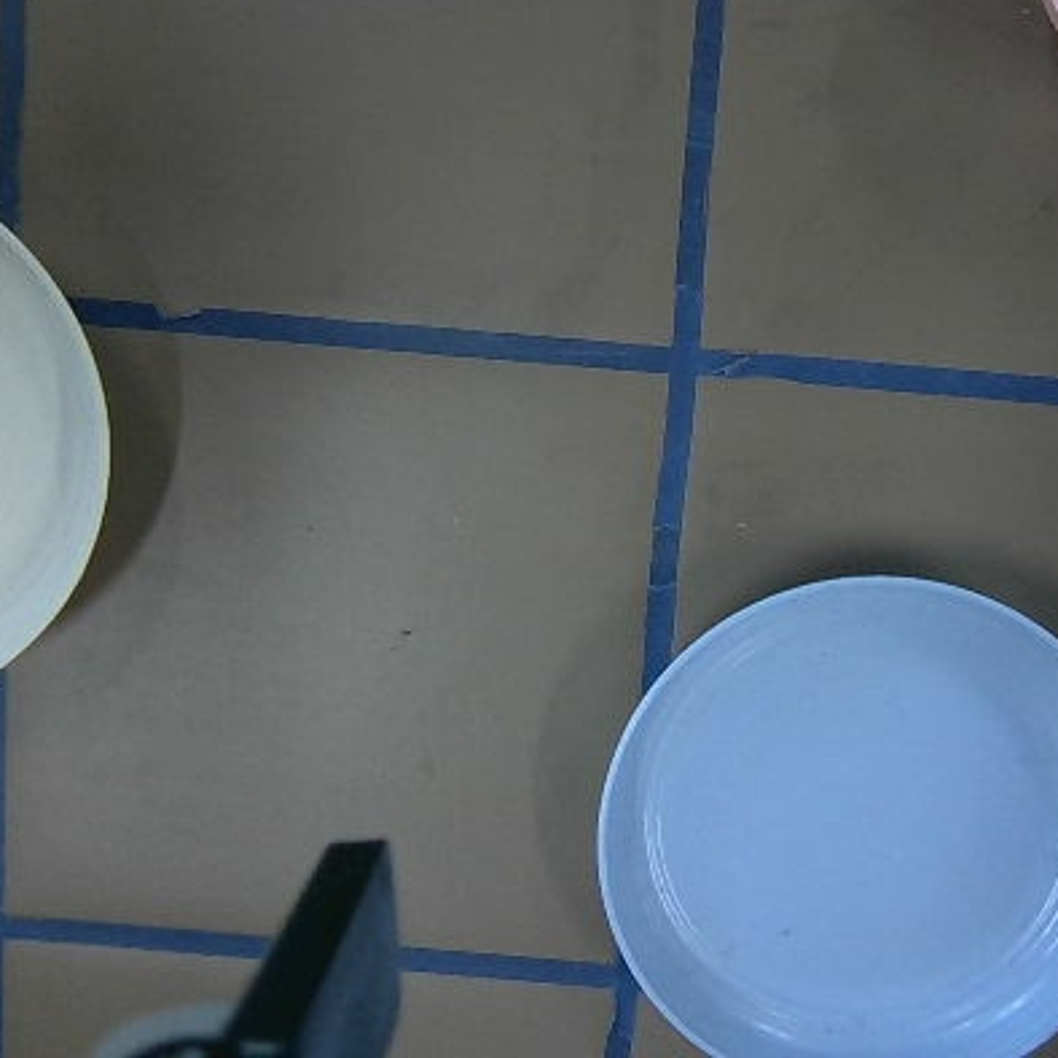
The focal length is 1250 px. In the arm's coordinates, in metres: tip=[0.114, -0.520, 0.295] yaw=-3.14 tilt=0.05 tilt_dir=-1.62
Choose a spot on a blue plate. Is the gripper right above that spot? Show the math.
Blue plate: pixel (874, 823)
Spot straight below the gripper: (707, 521)
Gap right in the image: about 0.060 m
Gap up in the image: about -0.117 m
Image right, in the arm's axes = (cos(yaw), sin(yaw)) = (cos(-3.14), sin(-3.14)) = (-1.000, -0.002)
Image up, in the arm's axes = (-sin(yaw), cos(yaw)) = (0.002, -1.000)
Move = gap right * image right + gap up * image up = 0.060 * (-1.000, -0.002) + (-0.117) * (0.002, -1.000) = (-0.060, 0.117) m
New position = tip + move = (0.114, -0.520) + (-0.060, 0.117) = (0.054, -0.403) m
Length of the move = sqrt((-0.060)^2 + 0.117^2) = 0.131 m
Lined up (within 0.02 m)? 0.131 >= 0.02, so no
